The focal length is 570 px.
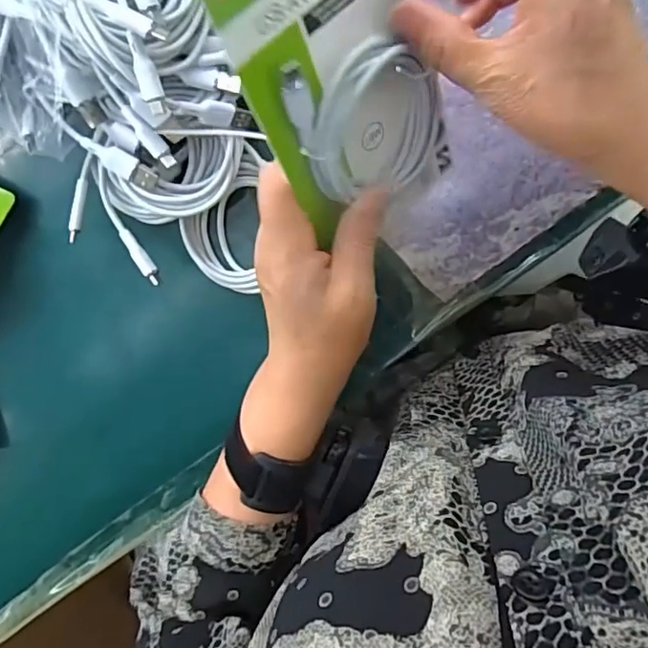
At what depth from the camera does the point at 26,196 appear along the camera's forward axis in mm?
386

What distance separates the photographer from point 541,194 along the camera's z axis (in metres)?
0.338

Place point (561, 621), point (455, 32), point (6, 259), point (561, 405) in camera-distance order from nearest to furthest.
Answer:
point (561, 621), point (455, 32), point (561, 405), point (6, 259)

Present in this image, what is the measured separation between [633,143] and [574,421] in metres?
0.117

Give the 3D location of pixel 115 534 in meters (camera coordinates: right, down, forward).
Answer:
(-0.148, 0.148, 0.424)

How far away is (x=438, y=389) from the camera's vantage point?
0.343m

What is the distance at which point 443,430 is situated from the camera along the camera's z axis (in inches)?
12.31

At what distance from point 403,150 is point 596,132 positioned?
0.095m

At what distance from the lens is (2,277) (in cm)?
40.0

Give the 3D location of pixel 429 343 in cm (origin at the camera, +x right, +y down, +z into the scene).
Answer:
(8.3, 1.4, 44.5)

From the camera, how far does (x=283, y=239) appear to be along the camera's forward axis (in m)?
0.262

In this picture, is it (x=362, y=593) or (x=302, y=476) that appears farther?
(x=302, y=476)

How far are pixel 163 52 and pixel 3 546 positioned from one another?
1.227ft

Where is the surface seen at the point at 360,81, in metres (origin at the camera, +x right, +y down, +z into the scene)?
(0.015, -0.102, 0.228)

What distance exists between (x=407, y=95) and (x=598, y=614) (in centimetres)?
22.7

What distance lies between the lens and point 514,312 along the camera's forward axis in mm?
424

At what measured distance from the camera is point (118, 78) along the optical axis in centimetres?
28.8

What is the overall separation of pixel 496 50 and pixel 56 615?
958mm

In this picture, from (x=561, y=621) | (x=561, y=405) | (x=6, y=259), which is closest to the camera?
(x=561, y=621)

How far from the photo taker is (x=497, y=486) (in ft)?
0.811

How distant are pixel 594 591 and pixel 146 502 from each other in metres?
0.314

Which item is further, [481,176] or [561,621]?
[481,176]
